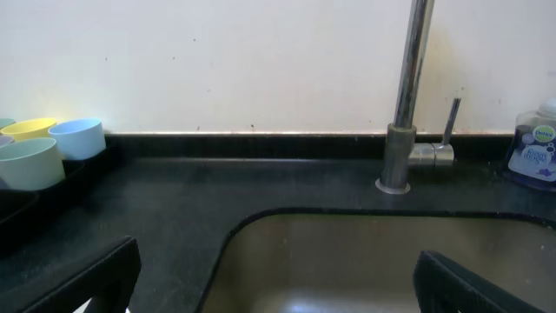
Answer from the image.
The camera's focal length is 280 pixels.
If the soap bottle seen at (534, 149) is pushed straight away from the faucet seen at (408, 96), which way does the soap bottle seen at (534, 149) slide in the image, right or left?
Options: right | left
right
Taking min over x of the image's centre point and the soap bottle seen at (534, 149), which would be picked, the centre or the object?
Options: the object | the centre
the centre
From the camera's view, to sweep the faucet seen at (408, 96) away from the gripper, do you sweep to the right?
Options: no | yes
yes
